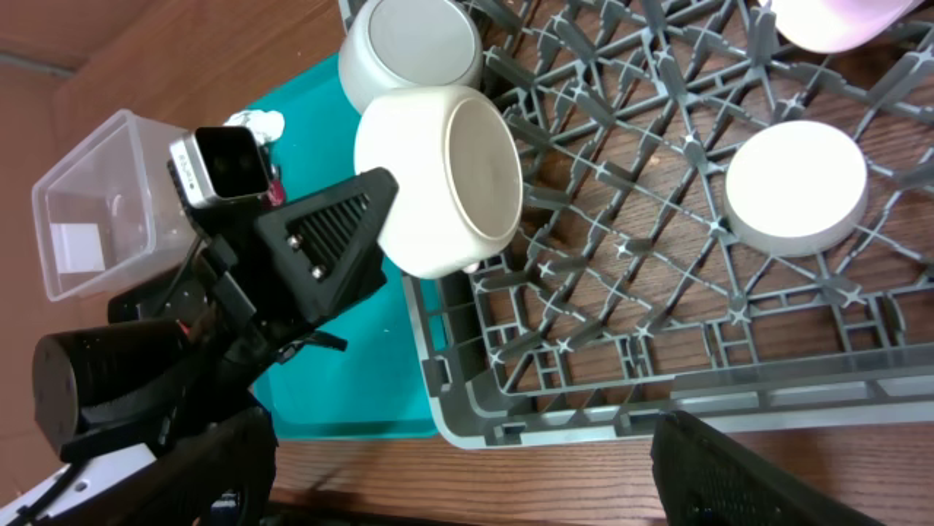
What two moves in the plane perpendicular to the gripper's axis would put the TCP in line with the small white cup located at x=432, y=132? 0.6 in to the left, 1.2 in up
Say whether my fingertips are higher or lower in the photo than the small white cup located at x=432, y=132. Lower
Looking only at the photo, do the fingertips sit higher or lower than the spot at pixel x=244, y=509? Higher
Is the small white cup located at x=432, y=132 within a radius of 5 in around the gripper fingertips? No
